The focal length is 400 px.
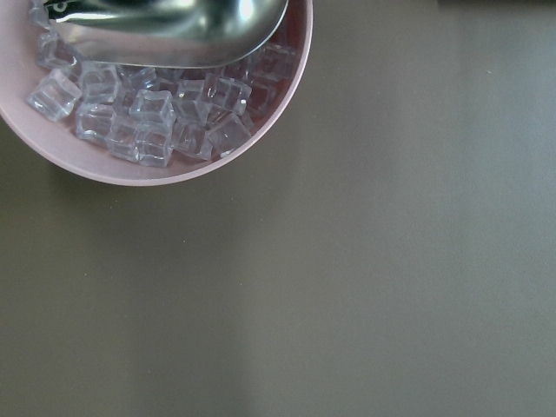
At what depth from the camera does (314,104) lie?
32.8 cm

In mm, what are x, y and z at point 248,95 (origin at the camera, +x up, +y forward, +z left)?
(75, 268, 20)

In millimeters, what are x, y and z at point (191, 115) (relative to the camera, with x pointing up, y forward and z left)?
(61, 270, 59)

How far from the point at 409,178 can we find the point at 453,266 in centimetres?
8.0

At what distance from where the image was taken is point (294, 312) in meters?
0.326

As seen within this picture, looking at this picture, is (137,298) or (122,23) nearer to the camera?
(122,23)

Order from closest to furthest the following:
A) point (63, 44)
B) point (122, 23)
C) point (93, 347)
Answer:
point (122, 23)
point (63, 44)
point (93, 347)

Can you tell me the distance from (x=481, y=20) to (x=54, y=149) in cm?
33.6

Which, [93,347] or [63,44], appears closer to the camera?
[63,44]

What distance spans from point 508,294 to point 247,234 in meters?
0.218

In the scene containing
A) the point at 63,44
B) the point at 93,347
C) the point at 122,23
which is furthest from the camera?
the point at 93,347

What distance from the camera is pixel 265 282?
1.069 feet

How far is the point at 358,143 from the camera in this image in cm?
32.8

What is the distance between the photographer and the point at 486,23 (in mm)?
330

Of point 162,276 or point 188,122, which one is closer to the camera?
point 188,122

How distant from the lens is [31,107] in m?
0.258

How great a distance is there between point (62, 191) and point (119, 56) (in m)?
0.133

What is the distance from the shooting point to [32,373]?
324 millimetres

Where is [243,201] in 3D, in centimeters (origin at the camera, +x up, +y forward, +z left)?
(0.4, 32.7, 2.9)

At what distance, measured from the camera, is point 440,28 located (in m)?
0.329

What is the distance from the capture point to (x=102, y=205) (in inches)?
12.85

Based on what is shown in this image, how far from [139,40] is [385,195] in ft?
0.693

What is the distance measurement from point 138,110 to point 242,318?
0.177 meters
